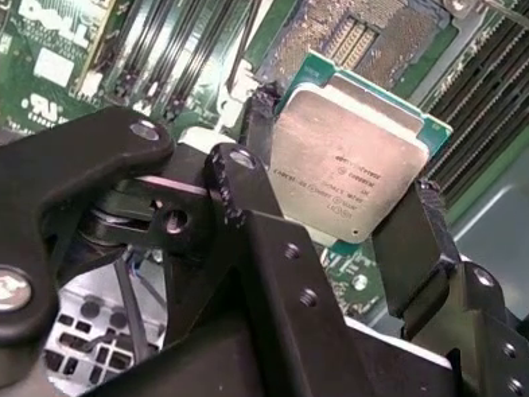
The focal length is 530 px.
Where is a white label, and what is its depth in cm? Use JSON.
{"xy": [53, 67], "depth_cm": 21.0}
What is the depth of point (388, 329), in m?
0.267
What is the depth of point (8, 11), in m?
0.197
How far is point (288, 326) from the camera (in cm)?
7.2
